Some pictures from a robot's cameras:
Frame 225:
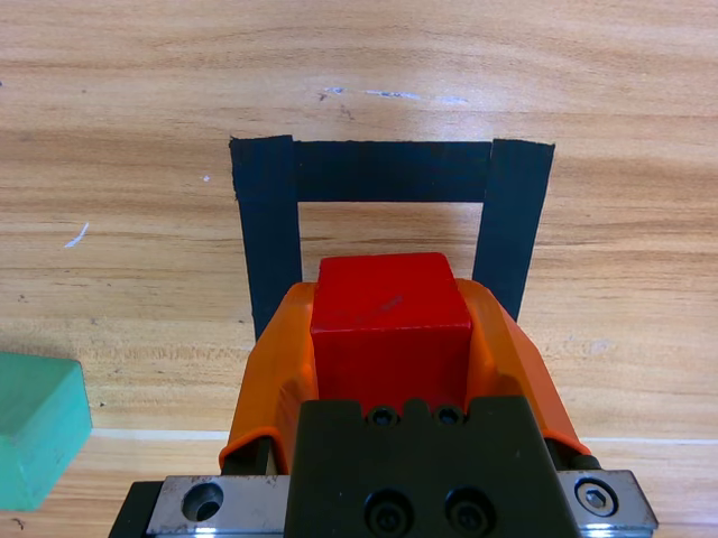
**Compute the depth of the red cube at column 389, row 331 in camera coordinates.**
about 4.3 inches

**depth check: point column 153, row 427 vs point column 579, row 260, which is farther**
point column 153, row 427

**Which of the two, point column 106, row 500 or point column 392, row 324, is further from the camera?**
point column 106, row 500

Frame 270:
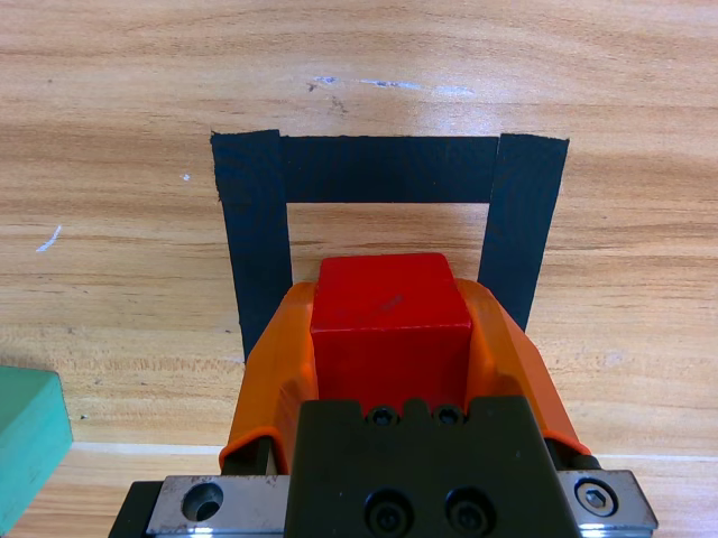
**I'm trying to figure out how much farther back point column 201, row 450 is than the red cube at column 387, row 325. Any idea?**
about 3.1 inches

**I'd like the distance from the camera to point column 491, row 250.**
about 5.6 inches

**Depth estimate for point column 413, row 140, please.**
about 5.0 inches

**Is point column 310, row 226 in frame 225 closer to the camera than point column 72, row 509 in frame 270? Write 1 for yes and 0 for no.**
1

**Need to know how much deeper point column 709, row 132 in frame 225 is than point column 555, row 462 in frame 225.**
about 2.0 inches

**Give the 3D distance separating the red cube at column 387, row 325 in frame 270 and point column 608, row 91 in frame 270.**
about 3.5 inches

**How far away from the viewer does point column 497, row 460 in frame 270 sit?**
about 2.7 inches

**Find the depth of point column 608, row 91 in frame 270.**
about 4.7 inches

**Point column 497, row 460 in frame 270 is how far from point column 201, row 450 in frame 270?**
about 6.2 inches

